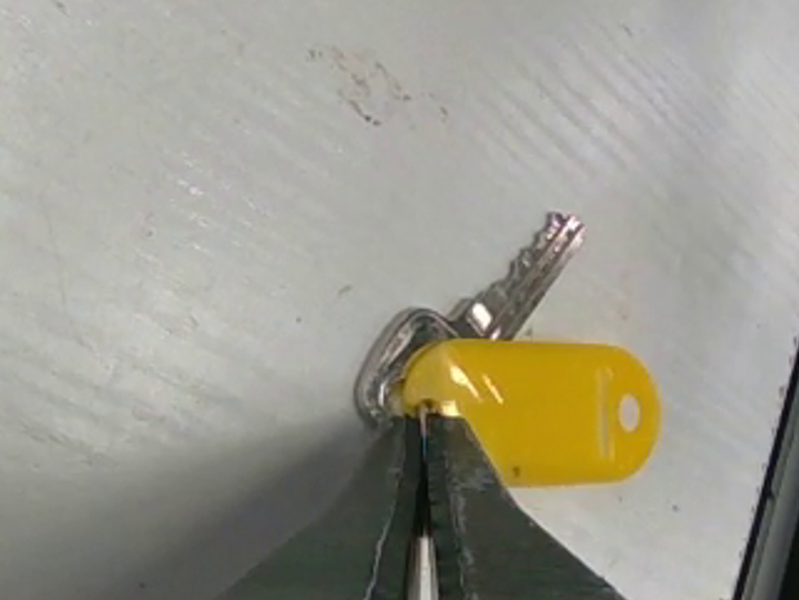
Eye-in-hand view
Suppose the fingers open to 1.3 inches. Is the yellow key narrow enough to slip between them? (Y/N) Y
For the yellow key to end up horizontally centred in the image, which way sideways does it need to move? Left
